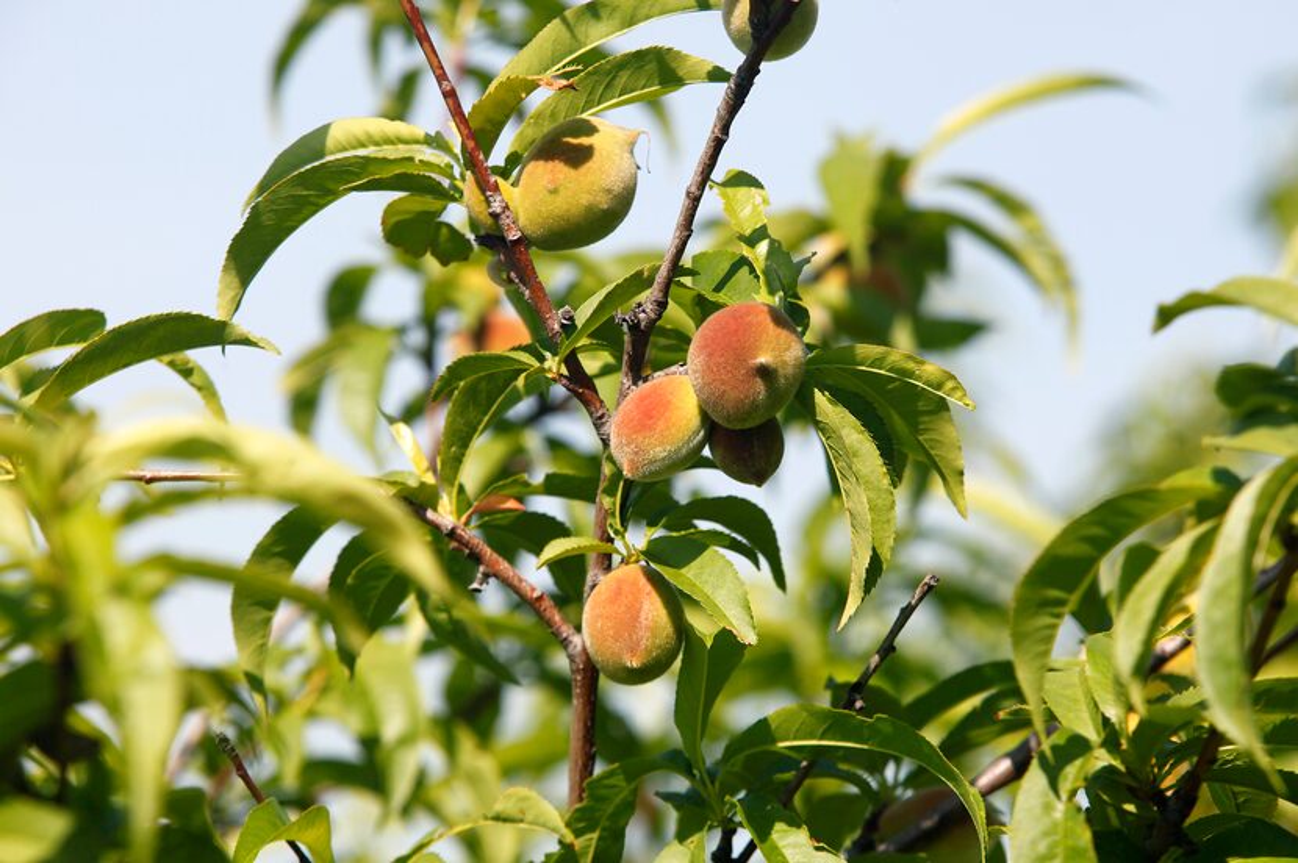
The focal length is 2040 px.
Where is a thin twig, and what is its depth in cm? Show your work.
Position in the image: (179, 477)
Endpoints: (122, 476), (238, 477)
Size in the image = sqrt((238 - 122)^2 + (477 - 476)^2) = 116 px
Physical size ≈ 4.2 cm
Distance = focal length * physical size / size in the image = 2040 * 4.2 / 116 = 73.9 cm
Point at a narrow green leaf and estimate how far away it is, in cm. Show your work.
Position in the image: (1079, 571)
Endpoints: (1014, 665), (1176, 480)
Size in the image = sqrt((1176 - 1014)^2 + (665 - 480)^2) = 246 px
Physical size ≈ 7.5 cm
Distance = focal length * physical size / size in the image = 2040 * 7.5 / 246 = 62.2 cm
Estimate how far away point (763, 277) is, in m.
0.744
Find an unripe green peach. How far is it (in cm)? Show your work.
Position in the image: (576, 183)
Endpoints: (535, 246), (616, 125)
Size in the image = sqrt((616 - 535)^2 + (246 - 125)^2) = 146 px
Physical size ≈ 5.3 cm
Distance = focal length * physical size / size in the image = 2040 * 5.3 / 146 = 74.1 cm
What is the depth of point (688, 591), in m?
0.710
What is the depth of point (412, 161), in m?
0.753
